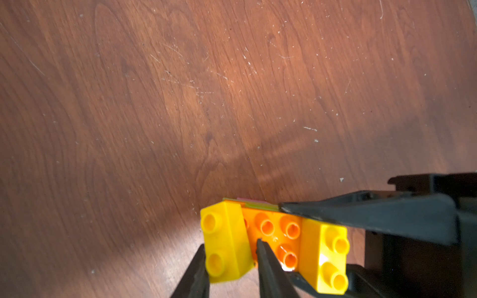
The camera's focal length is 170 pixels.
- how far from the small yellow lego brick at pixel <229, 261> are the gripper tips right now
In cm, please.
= 2.4
